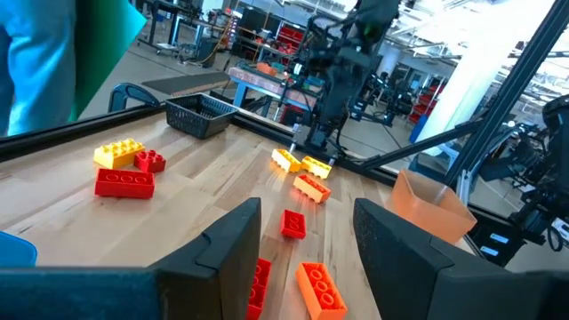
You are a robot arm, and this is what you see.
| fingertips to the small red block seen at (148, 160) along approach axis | 303 millimeters. |
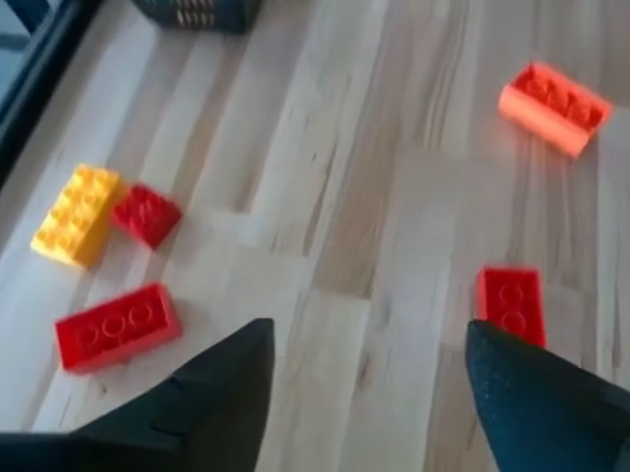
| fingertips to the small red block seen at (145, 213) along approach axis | 200 millimeters. |
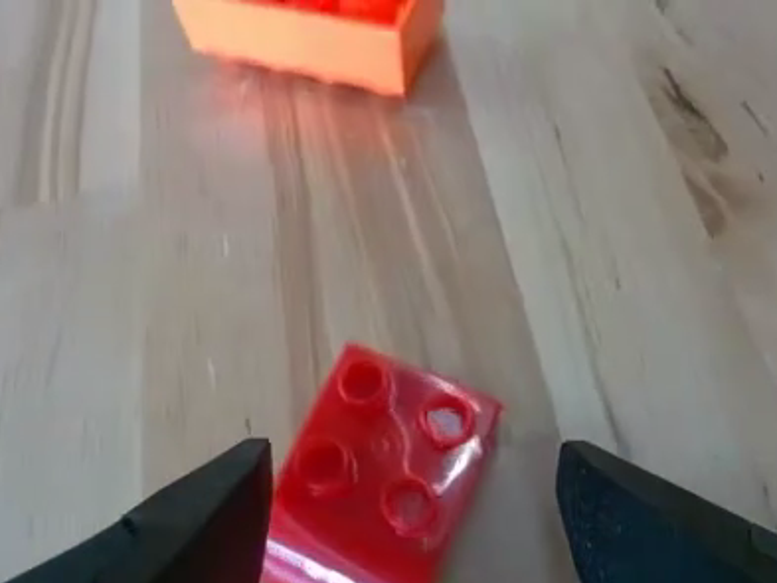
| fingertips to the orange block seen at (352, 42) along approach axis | 80 millimeters. |
